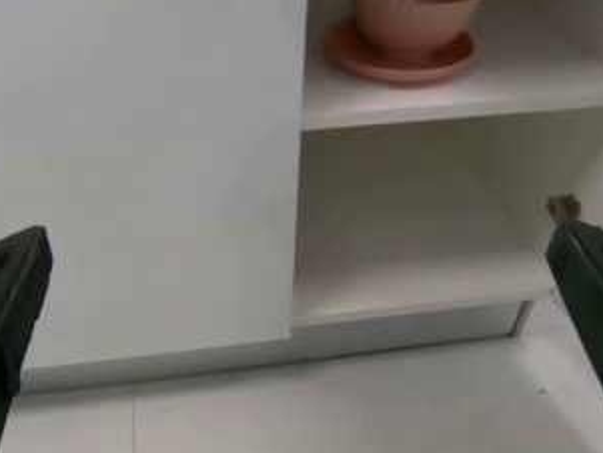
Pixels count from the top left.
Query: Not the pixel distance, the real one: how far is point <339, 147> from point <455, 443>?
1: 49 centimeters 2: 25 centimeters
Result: 1
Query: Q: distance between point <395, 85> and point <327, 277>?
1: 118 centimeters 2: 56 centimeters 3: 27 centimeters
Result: 3
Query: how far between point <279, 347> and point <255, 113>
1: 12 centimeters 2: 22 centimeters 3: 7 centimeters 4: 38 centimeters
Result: 4
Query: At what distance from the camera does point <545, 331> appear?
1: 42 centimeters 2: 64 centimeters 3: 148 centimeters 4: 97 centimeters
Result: 4
